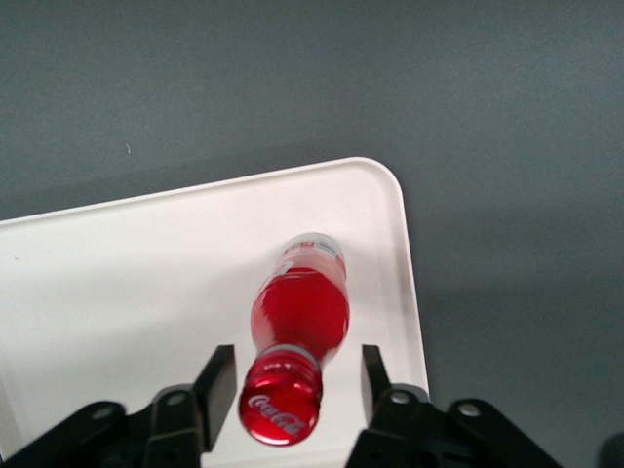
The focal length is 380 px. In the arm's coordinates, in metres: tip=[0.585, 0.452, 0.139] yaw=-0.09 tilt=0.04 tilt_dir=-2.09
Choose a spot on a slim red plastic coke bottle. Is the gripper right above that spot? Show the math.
Slim red plastic coke bottle: pixel (297, 322)
Going straight down, the gripper lands at: (292, 363)
Gap right in the image ≈ 0.002 m
Gap up in the image ≈ 0.014 m
Image right, in the arm's axes = (cos(yaw), sin(yaw)) = (cos(-0.09), sin(-0.09)) = (0.996, -0.090)
Image up, in the arm's axes = (-sin(yaw), cos(yaw)) = (0.090, 0.996)
Move = gap right × image right + gap up × image up = 0.002 × (0.996, -0.090) + 0.014 × (0.090, 0.996) = (0.003, 0.014) m
Target = tip + move = (0.585, 0.452) + (0.003, 0.014) = (0.588, 0.466) m
Length of the move = √(0.003² + 0.014²) = 0.014 m
Lined up (within 0.02 m)? 0.014 < 0.02, so yes
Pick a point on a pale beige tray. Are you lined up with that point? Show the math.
Pale beige tray: pixel (117, 292)
Going straight down, the gripper lands at: (292, 363)
Gap right in the image ≈ -0.159 m
Gap up in the image ≈ -0.016 m, ignoring height (the point only appears above the landing spot because of the viewpoint)
Image right, in the arm's axes = (cos(yaw), sin(yaw)) = (cos(-0.09), sin(-0.09)) = (0.996, -0.090)
Image up, in the arm's axes = (-sin(yaw), cos(yaw)) = (0.090, 0.996)
Move = gap right × image right + gap up × image up = -0.159 × (0.996, -0.090) + (-0.016) × (0.090, 0.996) = (-0.160, -0.002) m
Target = tip + move = (0.585, 0.452) + (-0.160, -0.002) = (0.425, 0.450) m
Length of the move = √((-0.160)² + (-0.002)²) = 0.160 m
Lined up (within 0.02 m)? 0.160 ≥ 0.02, so no
